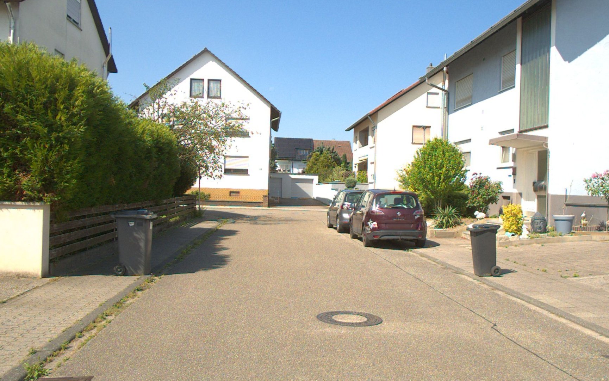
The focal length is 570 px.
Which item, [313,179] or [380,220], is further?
[313,179]

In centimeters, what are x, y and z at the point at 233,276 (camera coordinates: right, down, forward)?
(-123, 142, 988)

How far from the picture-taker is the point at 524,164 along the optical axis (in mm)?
19640

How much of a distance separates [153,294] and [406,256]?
7.47 meters

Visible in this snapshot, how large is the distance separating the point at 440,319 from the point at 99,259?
7.26 meters

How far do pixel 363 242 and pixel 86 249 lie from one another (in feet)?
27.8

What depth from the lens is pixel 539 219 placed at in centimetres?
1651

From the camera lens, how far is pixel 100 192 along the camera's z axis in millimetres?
11311

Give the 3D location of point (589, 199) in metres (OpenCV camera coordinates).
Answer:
(8.61, 0.25, 17.29)

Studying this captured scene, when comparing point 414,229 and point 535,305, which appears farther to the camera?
point 414,229

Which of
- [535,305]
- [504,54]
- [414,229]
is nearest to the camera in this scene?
[535,305]

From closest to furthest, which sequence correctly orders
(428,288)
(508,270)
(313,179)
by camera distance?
(428,288), (508,270), (313,179)

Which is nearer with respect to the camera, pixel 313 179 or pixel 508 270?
pixel 508 270

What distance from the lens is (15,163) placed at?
29.1 feet

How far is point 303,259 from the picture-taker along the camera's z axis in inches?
488

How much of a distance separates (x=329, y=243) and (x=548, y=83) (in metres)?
8.38

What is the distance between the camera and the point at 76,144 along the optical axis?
9.12m

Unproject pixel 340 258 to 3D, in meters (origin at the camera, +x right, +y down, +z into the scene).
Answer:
(0.81, 1.46, 12.73)

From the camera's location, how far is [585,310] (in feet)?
25.8

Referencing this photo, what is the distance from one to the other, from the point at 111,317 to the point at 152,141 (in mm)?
9358

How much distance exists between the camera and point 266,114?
44.1m

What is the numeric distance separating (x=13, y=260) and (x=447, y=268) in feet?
27.6

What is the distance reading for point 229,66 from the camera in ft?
143
